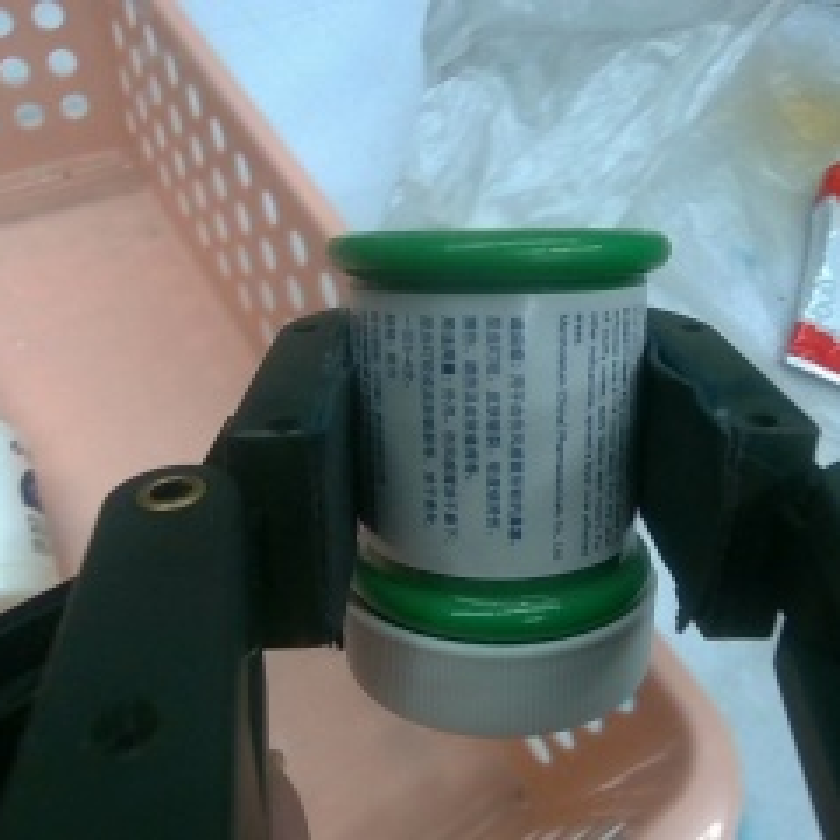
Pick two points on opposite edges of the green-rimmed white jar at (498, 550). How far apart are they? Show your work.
True size ≈ 5.8 cm
Edge pixels: (498, 232), (498, 733)
Apparent size = 733 - 232 = 501 px
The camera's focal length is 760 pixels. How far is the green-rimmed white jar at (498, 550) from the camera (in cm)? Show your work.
Distance from the camera = focal length * true size / apparent size = 760 * 5.8 / 501 = 8.8 cm
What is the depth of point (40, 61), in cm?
24.1
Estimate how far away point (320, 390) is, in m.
0.09
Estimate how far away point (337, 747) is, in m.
0.19
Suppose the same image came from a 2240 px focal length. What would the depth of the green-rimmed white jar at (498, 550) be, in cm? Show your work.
Distance from the camera = focal length * true size / apparent size = 2240 * 5.8 / 501 = 25.9 cm
